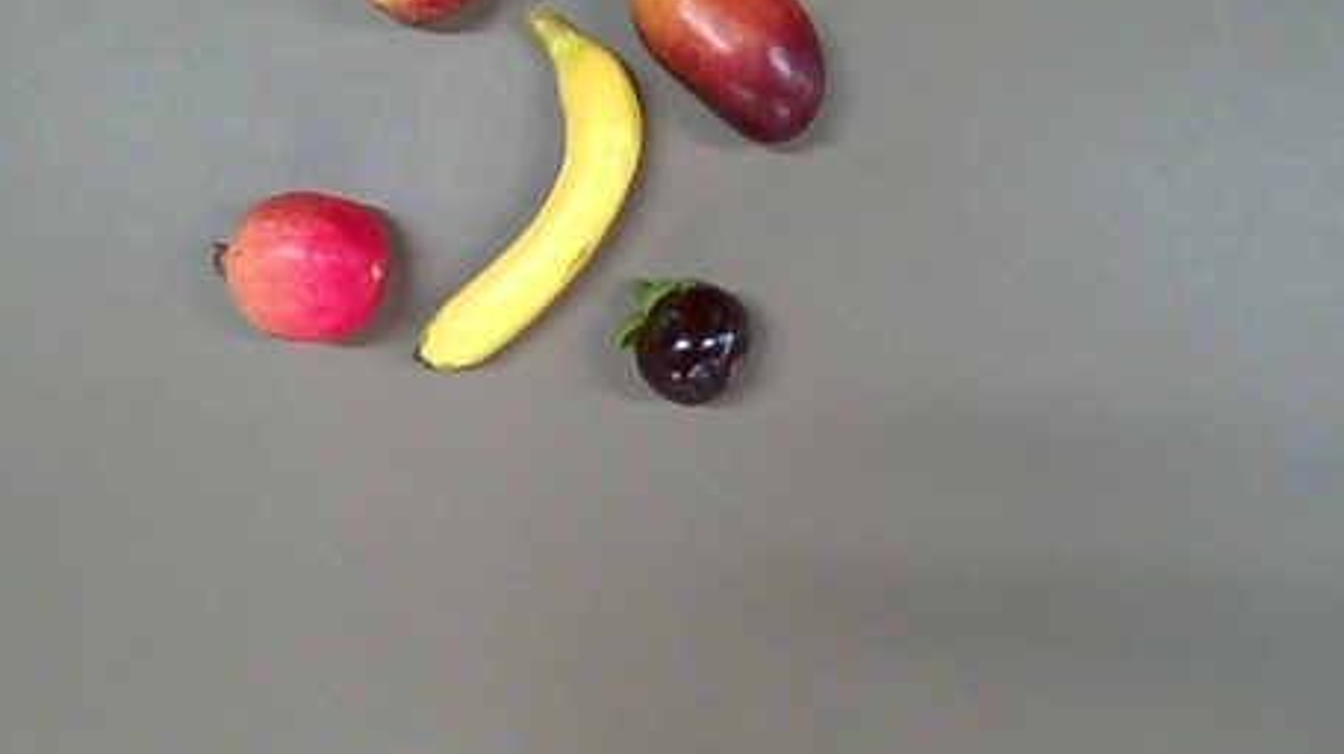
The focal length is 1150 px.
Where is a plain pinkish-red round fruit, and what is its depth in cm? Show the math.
Location: (310, 266)
Edge pixels: (219, 256), (389, 277)
Size in pixels = √((389 - 219)² + (277 - 256)²) = 171 px
Physical size ≈ 8.2 cm
Distance = focal length × physical size / size in pixels = 1150 × 8.2 / 171 = 55.1 cm
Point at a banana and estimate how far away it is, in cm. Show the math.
Location: (561, 201)
Edge pixels: (496, 354), (599, 44)
Size in pixels = √((599 - 496)² + (354 - 44)²) = 327 px
Physical size ≈ 16.4 cm
Distance = focal length × physical size / size in pixels = 1150 × 16.4 / 327 = 57.7 cm
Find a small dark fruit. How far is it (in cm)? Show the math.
Location: (688, 343)
Edge pixels: (649, 387), (735, 301)
Size in pixels = √((735 - 649)² + (387 - 301)²) = 122 px
Physical size ≈ 6.0 cm
Distance = focal length × physical size / size in pixels = 1150 × 6.0 / 122 = 56.6 cm
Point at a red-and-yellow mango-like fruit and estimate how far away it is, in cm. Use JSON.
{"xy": [723, 25], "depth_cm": 53.4}
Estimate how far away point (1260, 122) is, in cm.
58.1
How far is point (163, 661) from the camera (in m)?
0.649
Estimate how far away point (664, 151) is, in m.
0.598
